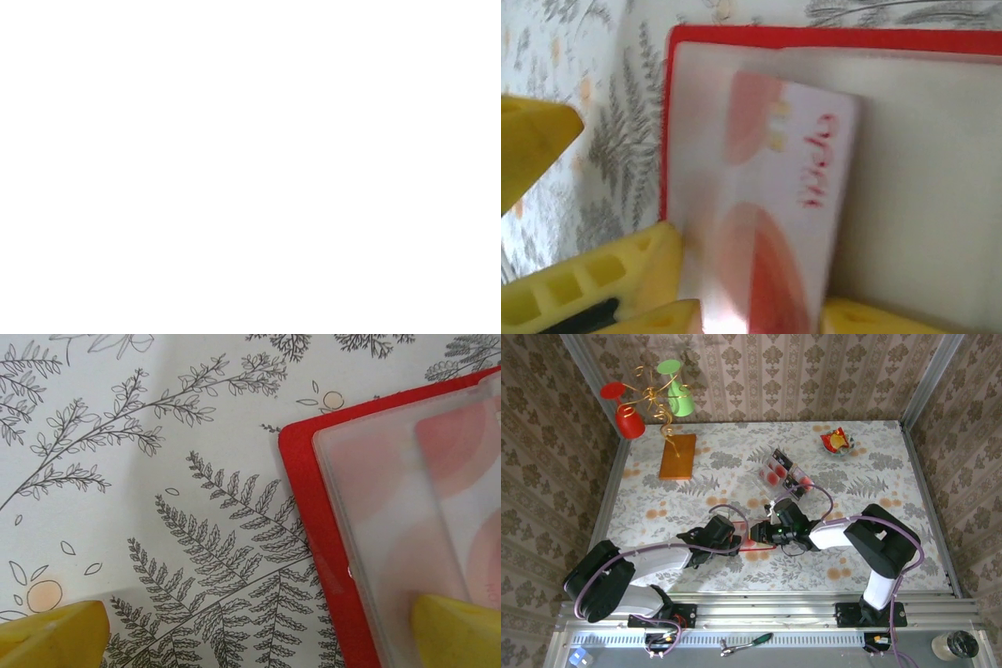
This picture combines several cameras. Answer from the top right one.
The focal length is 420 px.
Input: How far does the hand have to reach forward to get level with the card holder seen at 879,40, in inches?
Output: approx. 0.9 inches
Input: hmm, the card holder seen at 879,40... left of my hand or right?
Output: right
